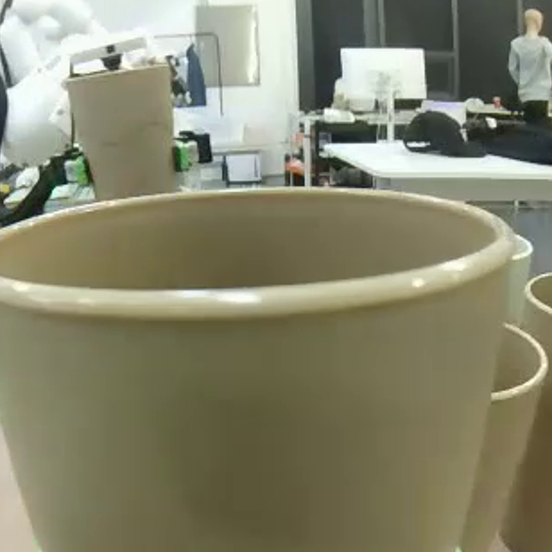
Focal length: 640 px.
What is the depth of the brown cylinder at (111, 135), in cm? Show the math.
Real size ~ 7.7 cm
Endpoints: (77, 140), (172, 127)
Apparent size = sqrt((172 - 77)**2 + (140 - 127)**2) = 96 px
Depth = focal length * real size / apparent size = 640 * 7.7 / 96 = 51.3 cm
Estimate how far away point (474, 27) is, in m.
5.918
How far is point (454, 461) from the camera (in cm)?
7.6
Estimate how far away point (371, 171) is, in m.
1.721
